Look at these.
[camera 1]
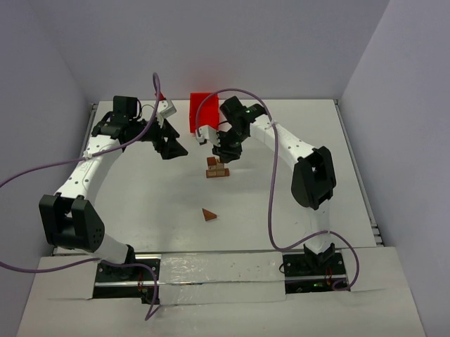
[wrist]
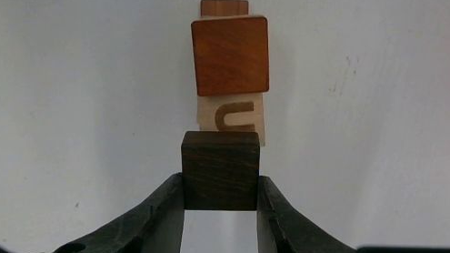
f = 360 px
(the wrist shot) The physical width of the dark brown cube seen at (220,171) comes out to 3 cm.
